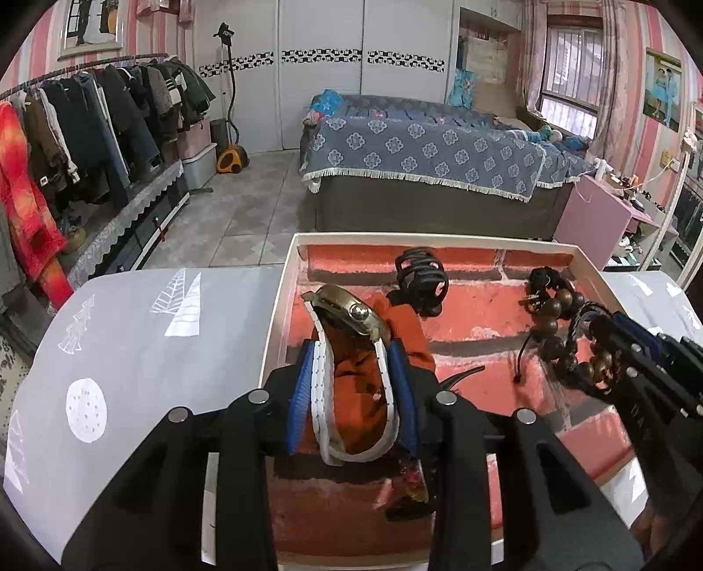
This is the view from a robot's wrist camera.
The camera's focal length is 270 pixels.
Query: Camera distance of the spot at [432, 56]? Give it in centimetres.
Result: Roughly 224.4 centimetres.
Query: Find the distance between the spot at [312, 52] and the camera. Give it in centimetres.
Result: That's 218.2 centimetres.
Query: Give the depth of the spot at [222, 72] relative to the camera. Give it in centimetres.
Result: I'd say 214.1 centimetres.
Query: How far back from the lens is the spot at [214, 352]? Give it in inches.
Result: The depth is 6.9 inches.
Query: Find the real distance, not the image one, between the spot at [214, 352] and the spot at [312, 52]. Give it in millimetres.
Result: Roughly 3266 millimetres.
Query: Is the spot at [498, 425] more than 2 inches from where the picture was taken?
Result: Yes.
